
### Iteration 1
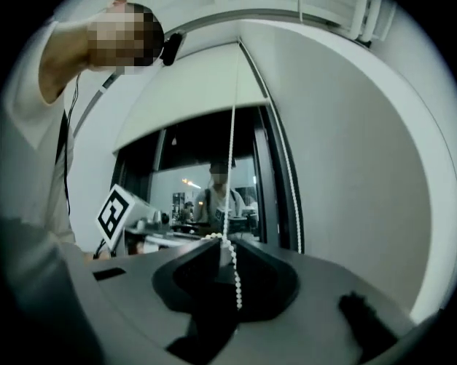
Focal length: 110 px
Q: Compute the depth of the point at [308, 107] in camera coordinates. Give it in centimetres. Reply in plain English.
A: Close to 14.1cm.
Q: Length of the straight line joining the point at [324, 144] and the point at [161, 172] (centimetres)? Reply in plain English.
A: 72.2cm

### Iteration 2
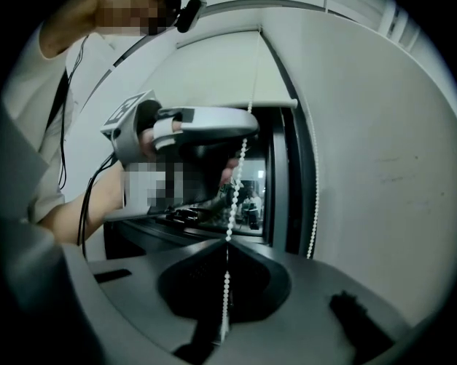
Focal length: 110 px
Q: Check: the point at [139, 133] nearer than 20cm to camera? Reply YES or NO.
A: YES.
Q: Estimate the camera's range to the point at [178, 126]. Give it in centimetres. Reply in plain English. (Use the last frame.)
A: 11.2cm.
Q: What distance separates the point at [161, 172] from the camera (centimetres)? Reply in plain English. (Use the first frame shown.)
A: Somewhere near 60.2cm.
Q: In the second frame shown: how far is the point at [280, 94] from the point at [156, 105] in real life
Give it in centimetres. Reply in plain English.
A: The distance is about 30.9cm.
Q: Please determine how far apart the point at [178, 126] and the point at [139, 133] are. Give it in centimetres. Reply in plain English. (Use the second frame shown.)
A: It's about 5.8cm.
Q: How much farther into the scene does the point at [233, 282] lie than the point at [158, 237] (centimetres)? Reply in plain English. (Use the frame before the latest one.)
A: Roughly 13.7cm.
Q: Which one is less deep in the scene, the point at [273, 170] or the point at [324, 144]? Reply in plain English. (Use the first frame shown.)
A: I'd say the point at [324, 144].
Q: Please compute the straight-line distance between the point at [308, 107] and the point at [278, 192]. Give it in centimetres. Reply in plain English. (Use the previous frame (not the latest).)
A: That's roughly 20.9cm.
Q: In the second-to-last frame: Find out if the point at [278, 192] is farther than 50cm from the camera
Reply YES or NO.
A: NO.
